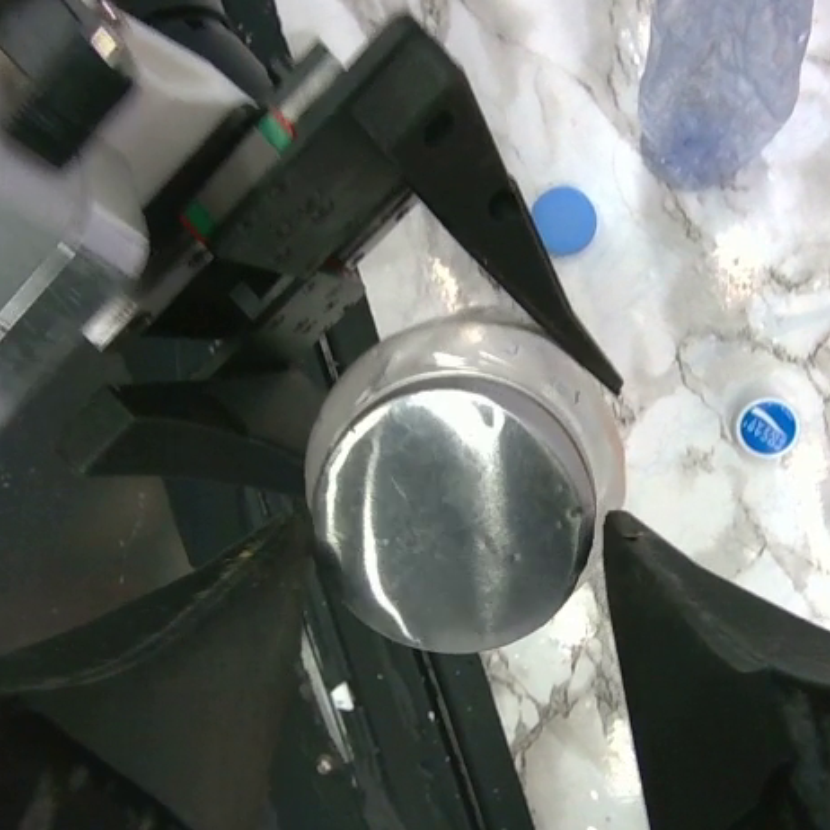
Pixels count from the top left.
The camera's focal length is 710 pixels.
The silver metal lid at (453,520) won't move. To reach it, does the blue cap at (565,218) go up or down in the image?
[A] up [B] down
B
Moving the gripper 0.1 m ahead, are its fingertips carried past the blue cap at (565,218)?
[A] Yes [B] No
B
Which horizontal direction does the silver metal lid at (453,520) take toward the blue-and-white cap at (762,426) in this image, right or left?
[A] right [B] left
A
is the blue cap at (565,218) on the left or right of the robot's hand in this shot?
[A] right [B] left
A
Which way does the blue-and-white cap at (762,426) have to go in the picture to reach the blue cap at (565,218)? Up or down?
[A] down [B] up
B
